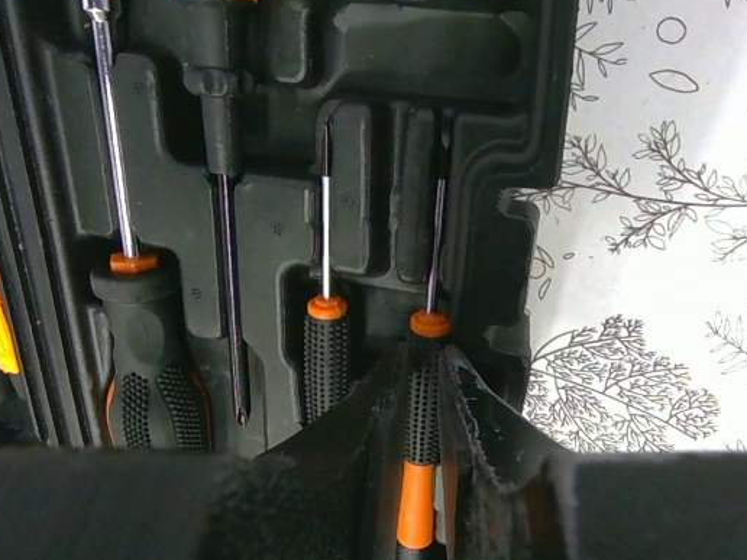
The approach-axis offset between the TCP and the case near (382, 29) is 46 millimeters.
Distance from the fingertips to the small screwdriver near (430, 326): 10 millimeters.
The side-to-side move that centers the gripper on the case is 9 millimeters to the left.
